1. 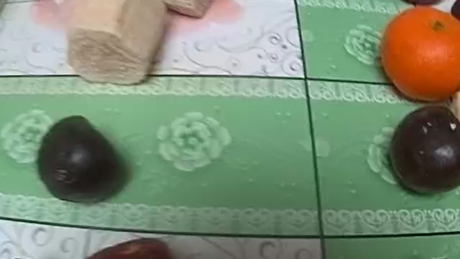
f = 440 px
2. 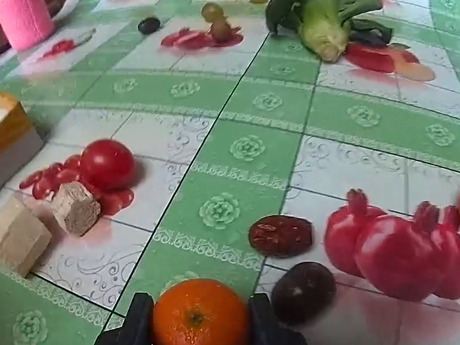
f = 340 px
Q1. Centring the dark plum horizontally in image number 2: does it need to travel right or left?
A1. left

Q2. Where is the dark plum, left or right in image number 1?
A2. left

